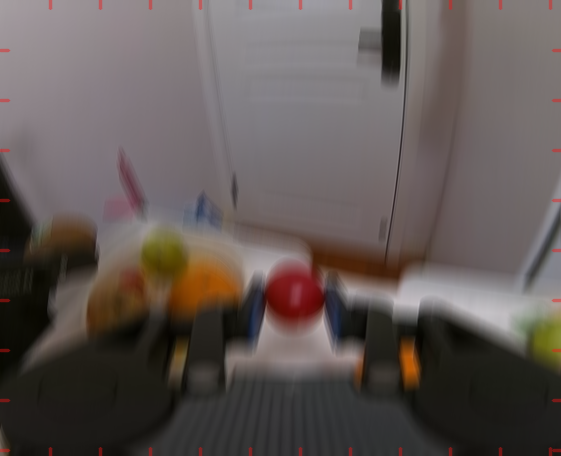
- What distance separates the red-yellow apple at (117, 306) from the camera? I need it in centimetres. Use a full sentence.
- Seen from the camera, the red-yellow apple at (117, 306) lies at a depth of 25.1 centimetres.
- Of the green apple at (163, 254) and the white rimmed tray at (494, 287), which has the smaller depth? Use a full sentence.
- When the green apple at (163, 254) and the white rimmed tray at (494, 287) are compared by distance to the camera, the closer is the white rimmed tray.
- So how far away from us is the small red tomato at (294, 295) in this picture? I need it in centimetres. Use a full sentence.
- Seen from the camera, the small red tomato at (294, 295) lies at a depth of 12.6 centimetres.
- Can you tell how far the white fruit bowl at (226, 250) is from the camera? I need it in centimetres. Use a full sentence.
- The z-distance from the camera to the white fruit bowl at (226, 250) is 35.6 centimetres.
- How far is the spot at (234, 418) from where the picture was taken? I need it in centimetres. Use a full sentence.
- The picture puts the spot at (234, 418) at a depth of 4.7 centimetres.
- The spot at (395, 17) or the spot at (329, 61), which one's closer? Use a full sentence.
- Weighing the spot at (329, 61) against the spot at (395, 17) for camera distance, the nearer is the spot at (395, 17).
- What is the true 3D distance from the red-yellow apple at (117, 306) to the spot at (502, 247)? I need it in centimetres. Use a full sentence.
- Between the red-yellow apple at (117, 306) and the spot at (502, 247), the distance is 54.1 centimetres.
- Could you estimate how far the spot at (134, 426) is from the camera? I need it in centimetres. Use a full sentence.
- The spot at (134, 426) is at a depth of 4.1 centimetres.
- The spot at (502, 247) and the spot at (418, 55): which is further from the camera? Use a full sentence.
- Between the spot at (502, 247) and the spot at (418, 55), the one lying at greater depth is the spot at (418, 55).
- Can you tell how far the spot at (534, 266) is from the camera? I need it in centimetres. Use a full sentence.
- Looking through the camera, the spot at (534, 266) is about 31.7 centimetres away.
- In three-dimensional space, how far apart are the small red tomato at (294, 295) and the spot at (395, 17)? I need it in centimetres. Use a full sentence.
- The distance from the small red tomato at (294, 295) to the spot at (395, 17) is 102.2 centimetres.
